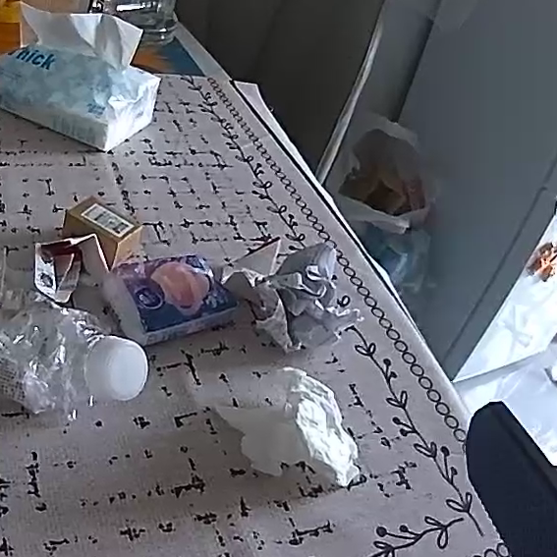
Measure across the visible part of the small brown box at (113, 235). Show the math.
Actual span ~ 5.3 cm
Edge pixels: (74, 207), (135, 252)
Span in pixels = sqrt((135 - 74)**2 + (252 - 207)**2) = 76 px
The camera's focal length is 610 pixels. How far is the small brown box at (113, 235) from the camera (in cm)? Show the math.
Depth = focal length * actual span / span in pixels = 610 * 5.3 / 76 = 42.5 cm
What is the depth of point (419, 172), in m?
1.432
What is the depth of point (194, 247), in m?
0.462
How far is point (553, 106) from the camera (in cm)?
109.3
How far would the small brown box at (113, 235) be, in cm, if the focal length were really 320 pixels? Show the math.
Depth = focal length * actual span / span in pixels = 320 * 5.3 / 76 = 22.3 cm
